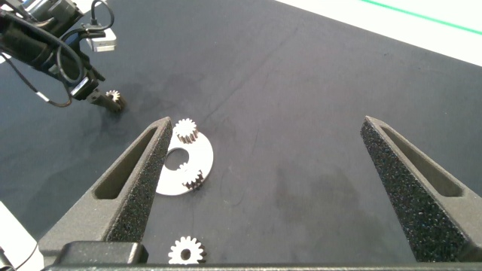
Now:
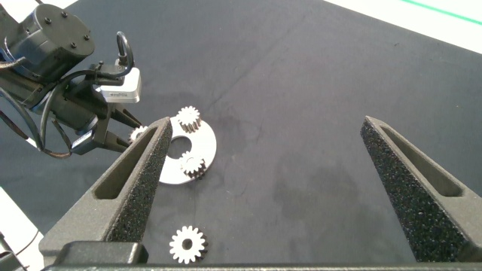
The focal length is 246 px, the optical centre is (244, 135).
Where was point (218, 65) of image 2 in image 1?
[214, 78]
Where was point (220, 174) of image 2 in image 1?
[217, 184]
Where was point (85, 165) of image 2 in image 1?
[84, 178]
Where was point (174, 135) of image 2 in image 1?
[172, 147]
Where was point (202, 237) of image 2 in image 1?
[200, 247]
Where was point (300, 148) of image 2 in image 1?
[295, 157]
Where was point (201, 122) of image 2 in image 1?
[198, 134]
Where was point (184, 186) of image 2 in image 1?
[181, 197]
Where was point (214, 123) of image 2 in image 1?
[210, 135]
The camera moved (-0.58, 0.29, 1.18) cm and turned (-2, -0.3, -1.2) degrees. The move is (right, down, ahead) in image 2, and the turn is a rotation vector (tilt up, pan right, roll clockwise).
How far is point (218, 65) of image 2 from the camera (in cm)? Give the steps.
Match in image 1: (214, 78)
Lens distortion: small
With the camera's turn undone = (214, 78) rotated by (2, 0.3, 1.2) degrees = (216, 68)
Disparity in y = 68 - 65 = 3 px, too small to triangulate
Depth: about 55.4 cm
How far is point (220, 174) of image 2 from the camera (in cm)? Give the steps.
Match in image 1: (217, 184)
Lens distortion: small
With the camera's turn undone = (217, 184) rotated by (2, 0.3, 1.2) degrees = (218, 175)
Disparity in x = 218 - 220 = -2 px, too small to triangulate
Depth: about 42.7 cm
